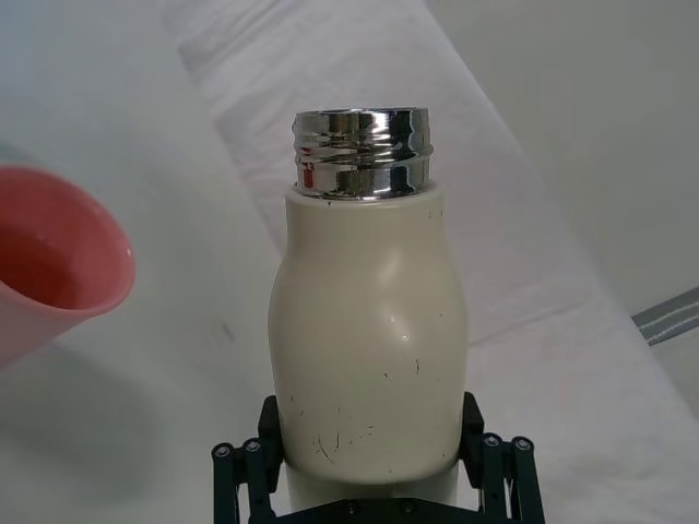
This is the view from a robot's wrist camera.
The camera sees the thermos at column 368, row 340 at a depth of 11.9 centimeters.
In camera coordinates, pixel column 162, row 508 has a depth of 23.2 centimeters.
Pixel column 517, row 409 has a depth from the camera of 49.2 centimeters.
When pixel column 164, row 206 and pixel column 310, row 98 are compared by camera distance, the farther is pixel column 310, row 98.
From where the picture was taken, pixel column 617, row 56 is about 67.8 centimeters away.
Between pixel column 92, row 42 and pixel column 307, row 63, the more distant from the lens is pixel column 307, row 63.
